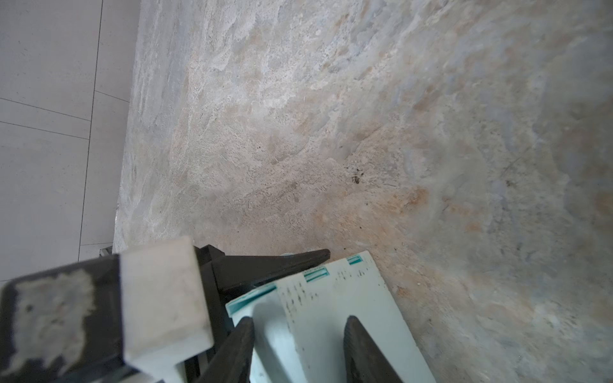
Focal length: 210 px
Query: What's the range from the camera to the spot at (124, 332) in cm?
Result: Estimated at 5.6 cm.
Query: What is the range offset of the spot at (50, 24) behind the spot at (495, 292) in cm?
Result: Something like 27.0 cm.
Query: Give me the depth of the spot at (212, 366). Report lengths in cm.
Result: Looks like 6.7 cm.
Query: How much further from the camera does the spot at (306, 265) appear to be than the spot at (166, 367) in cm?
Result: The spot at (306, 265) is 8.3 cm farther back.
Query: Quick one: depth of the spot at (48, 48) in cm?
Result: It's roughly 40.0 cm from the lens.
